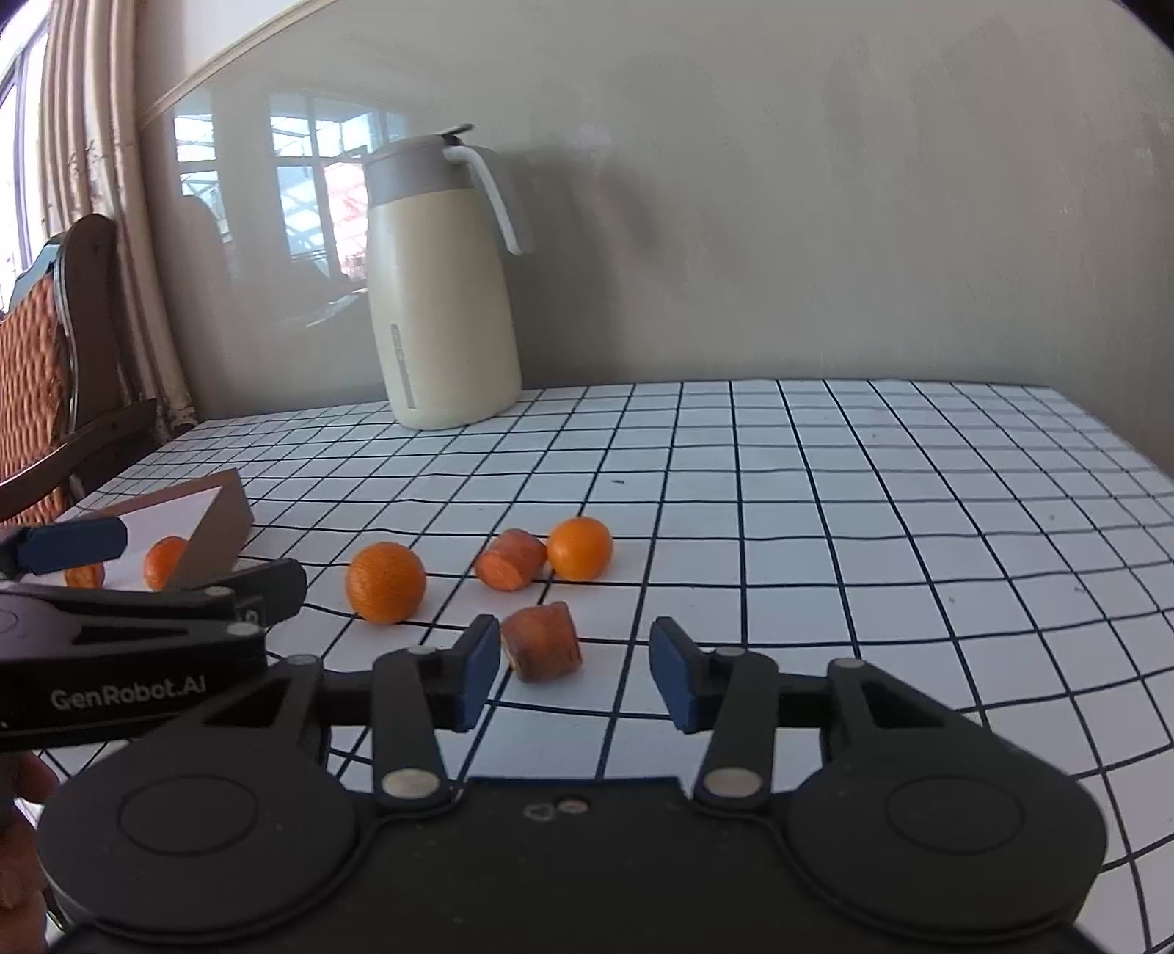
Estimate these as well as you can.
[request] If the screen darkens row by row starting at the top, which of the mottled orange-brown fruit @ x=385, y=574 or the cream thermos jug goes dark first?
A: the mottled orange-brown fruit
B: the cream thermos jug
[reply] B
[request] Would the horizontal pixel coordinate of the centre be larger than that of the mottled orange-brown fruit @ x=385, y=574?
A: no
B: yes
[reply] B
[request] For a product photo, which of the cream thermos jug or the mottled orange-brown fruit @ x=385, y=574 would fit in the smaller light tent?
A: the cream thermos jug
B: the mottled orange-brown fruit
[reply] B
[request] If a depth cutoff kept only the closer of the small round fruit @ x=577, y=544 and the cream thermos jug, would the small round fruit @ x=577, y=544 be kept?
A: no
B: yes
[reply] B
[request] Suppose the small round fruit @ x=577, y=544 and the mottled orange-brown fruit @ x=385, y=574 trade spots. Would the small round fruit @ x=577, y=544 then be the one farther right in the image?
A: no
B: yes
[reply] A
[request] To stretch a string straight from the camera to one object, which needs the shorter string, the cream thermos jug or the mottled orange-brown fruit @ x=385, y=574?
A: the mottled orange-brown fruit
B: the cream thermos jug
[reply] A
